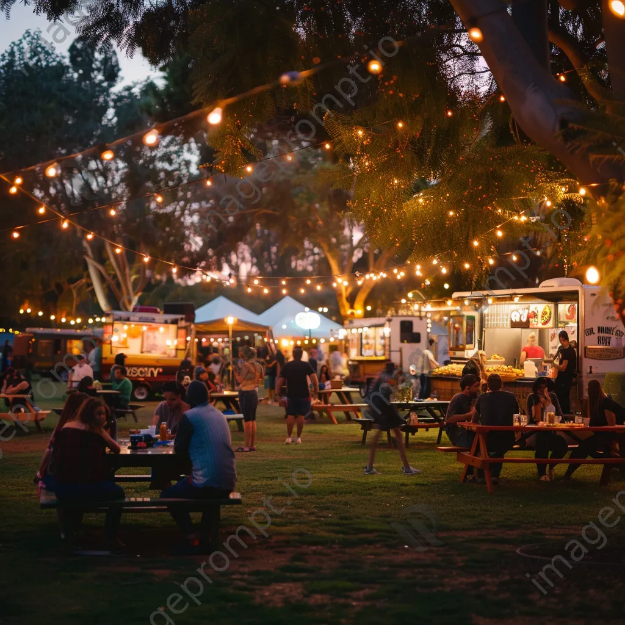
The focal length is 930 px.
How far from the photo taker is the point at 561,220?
994 cm

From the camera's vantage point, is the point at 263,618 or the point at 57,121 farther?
the point at 57,121

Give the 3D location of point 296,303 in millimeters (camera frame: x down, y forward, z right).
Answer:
(-355, 37438, -649)

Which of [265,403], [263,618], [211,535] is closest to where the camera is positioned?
[263,618]

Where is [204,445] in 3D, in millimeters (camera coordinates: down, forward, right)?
(1096, 7668, -890)

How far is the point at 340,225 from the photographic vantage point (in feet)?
130

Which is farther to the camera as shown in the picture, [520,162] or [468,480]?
[468,480]

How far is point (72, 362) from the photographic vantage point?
43594 mm

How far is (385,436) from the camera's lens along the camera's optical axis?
17766mm

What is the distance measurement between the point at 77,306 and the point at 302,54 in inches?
1888

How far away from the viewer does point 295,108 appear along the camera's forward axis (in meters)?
7.18

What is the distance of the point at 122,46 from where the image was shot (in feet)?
24.1

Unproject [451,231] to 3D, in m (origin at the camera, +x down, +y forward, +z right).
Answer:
(-0.75, 8.56, 1.28)

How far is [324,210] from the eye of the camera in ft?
128

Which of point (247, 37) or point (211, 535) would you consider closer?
point (247, 37)

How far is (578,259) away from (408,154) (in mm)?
2514

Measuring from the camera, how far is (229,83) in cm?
670

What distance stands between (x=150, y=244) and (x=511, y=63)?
30.5m

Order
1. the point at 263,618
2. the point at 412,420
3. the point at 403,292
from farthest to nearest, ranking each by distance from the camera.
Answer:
1. the point at 403,292
2. the point at 412,420
3. the point at 263,618

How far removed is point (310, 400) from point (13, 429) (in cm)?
650

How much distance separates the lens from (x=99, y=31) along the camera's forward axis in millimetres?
7176

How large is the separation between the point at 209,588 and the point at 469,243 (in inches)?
160

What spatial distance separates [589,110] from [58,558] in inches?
200
